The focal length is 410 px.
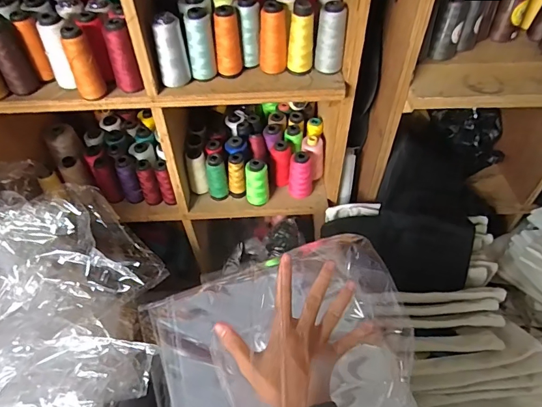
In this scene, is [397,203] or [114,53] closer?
[114,53]

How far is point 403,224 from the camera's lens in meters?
0.80

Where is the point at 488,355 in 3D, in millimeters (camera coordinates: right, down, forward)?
(392, 274, 747)

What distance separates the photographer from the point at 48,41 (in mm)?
644

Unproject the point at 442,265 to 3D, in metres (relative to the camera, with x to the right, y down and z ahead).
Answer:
(0.322, 0.117, 0.778)

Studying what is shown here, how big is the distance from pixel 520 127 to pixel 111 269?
0.89 meters

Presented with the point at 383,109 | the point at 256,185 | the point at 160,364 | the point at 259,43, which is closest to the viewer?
the point at 160,364

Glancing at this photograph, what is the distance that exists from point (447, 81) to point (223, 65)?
39.7cm

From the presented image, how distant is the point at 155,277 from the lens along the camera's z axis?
0.68 metres

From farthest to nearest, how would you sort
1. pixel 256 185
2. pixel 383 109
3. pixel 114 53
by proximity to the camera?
pixel 256 185, pixel 383 109, pixel 114 53

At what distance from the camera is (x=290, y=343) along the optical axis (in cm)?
42.8

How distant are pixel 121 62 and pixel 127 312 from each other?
44.1 cm

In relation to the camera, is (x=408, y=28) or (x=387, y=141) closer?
(x=408, y=28)

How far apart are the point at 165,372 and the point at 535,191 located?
2.735 ft

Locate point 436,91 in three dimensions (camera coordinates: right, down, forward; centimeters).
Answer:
(28.6, -19.3, 71.3)

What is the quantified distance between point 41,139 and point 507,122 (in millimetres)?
1081

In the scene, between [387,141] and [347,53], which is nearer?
[347,53]

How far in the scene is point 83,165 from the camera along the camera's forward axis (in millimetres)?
898

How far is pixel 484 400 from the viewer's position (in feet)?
2.50

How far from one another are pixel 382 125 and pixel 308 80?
18.5cm

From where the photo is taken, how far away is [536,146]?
0.87 m

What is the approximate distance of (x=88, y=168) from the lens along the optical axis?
904 mm

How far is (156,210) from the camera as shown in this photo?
93.5cm
